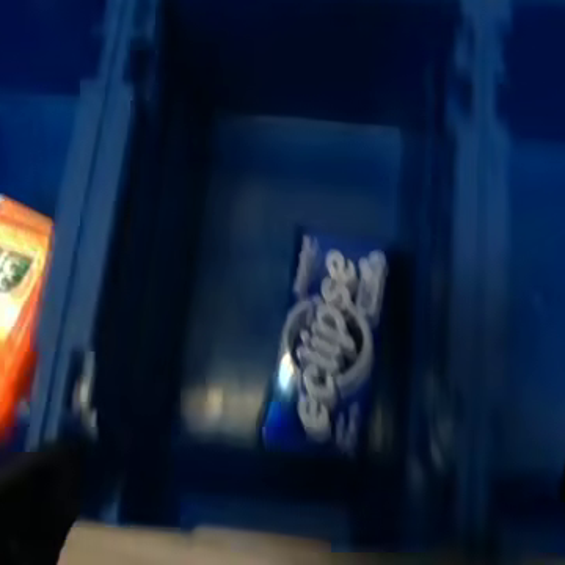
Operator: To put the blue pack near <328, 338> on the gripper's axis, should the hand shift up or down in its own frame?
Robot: down
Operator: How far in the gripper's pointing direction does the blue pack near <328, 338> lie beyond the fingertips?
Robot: 3.0 inches
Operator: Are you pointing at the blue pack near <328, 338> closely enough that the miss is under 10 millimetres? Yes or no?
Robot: no
